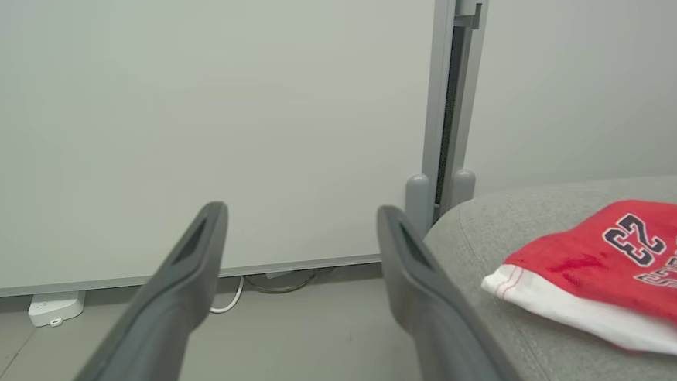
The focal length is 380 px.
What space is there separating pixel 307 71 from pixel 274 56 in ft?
0.169

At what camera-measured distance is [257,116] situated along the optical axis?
1.861ft

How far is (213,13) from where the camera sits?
49.2cm

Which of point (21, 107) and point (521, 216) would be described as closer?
point (521, 216)

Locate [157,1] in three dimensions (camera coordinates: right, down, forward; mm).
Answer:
(-238, -248, 475)

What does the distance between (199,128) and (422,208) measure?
402 mm

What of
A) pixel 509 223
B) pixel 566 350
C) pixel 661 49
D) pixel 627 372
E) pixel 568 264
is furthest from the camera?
pixel 661 49

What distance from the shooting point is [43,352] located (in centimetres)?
61.9

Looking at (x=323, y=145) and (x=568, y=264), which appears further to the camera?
(x=323, y=145)

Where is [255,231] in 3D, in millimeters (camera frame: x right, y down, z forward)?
(-149, 73, 664)

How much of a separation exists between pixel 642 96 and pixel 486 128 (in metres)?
0.254

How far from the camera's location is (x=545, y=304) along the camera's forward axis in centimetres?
24.2

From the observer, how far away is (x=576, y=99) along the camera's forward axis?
2.049 ft

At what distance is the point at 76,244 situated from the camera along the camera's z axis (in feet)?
2.061

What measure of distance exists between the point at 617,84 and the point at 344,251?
0.518 m

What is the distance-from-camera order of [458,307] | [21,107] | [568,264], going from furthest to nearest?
[21,107]
[568,264]
[458,307]

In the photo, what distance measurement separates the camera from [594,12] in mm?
559

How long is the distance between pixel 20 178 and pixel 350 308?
0.609 m

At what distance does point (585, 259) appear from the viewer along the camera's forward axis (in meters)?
0.258

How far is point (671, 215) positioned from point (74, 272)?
0.828m

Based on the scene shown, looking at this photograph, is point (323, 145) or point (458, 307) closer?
point (458, 307)

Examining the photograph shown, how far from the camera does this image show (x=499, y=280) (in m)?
0.265

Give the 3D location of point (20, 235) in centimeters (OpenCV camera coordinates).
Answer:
(-55.7, 7.9, 60.3)
